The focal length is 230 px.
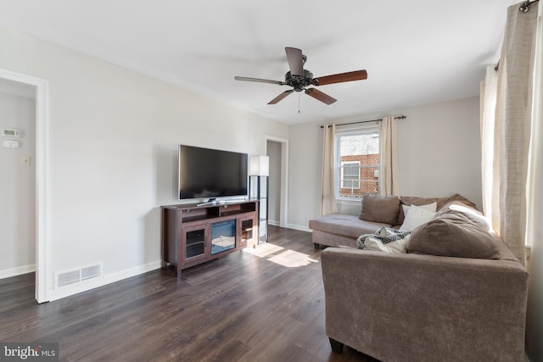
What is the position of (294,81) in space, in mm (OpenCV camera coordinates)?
(239, -1015, 2301)

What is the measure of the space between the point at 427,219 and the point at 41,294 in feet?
14.2

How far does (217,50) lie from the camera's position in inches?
89.4

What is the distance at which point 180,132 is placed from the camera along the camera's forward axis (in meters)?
3.20

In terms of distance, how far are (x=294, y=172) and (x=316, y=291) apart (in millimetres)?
3220

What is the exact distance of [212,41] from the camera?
6.99 feet

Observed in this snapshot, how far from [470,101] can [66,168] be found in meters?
5.37

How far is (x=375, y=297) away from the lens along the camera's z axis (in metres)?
1.37

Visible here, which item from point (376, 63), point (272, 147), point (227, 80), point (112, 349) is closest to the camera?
point (112, 349)

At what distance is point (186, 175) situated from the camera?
3.01m

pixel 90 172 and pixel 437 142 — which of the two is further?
pixel 437 142

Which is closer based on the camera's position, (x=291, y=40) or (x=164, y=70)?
(x=291, y=40)

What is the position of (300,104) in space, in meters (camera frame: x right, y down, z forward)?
(0.51, -1.33, 3.91)

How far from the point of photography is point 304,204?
520cm

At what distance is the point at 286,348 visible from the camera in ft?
5.32

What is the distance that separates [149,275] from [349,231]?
9.17 ft

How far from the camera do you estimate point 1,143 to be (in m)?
2.59

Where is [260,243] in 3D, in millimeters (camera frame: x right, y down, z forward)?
(-193, 1141, 4090)

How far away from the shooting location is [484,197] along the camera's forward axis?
2.50m

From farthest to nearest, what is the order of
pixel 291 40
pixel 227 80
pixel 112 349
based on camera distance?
pixel 227 80, pixel 291 40, pixel 112 349

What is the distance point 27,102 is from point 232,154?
2.56 m

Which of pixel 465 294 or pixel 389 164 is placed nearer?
pixel 465 294

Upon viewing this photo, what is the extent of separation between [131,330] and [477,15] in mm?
3672
